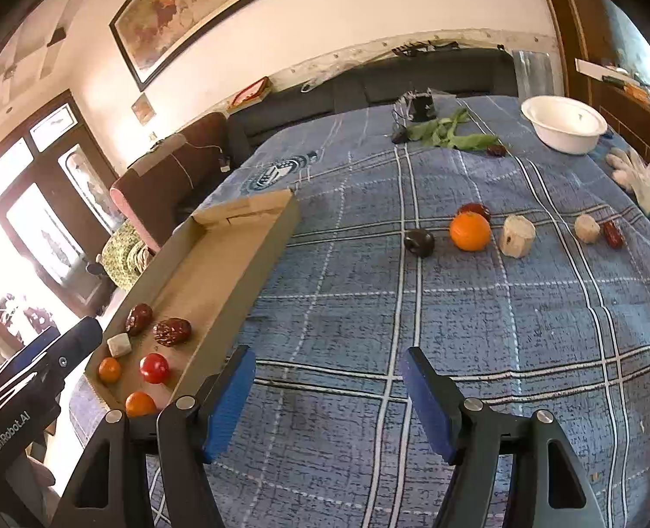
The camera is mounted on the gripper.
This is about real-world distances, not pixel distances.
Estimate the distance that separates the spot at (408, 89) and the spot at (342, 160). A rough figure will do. 1.00 m
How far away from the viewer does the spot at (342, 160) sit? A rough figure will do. Approximately 0.39 m.
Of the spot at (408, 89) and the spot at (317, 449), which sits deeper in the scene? The farther one is the spot at (408, 89).
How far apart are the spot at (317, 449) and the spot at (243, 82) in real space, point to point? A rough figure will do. Roughly 2.00 m.
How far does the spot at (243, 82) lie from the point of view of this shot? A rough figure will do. It's about 1.47 m away.
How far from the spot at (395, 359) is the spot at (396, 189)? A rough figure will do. Somewhere around 0.19 m.
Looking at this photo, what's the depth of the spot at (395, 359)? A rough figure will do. 0.16 m, roughly.
